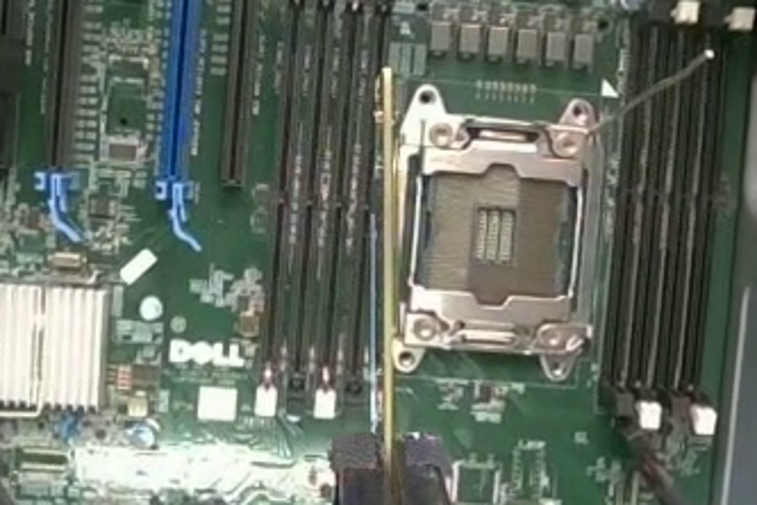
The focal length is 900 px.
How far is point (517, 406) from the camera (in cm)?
32.9
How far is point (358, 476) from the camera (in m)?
0.136
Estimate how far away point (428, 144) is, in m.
0.319
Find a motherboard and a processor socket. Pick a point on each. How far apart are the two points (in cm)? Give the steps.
Motherboard: pixel (296, 19), depth ≈ 31.7 cm
Processor socket: pixel (503, 194), depth ≈ 32.3 cm
Offset in the image plane ≈ 9.7 cm
Depth offset = 32.3 - 31.7 = 0.6 cm
Distance = √(offset in the image plane² + depth offset²) = √(9.7² + 0.6²) = 9.7 cm
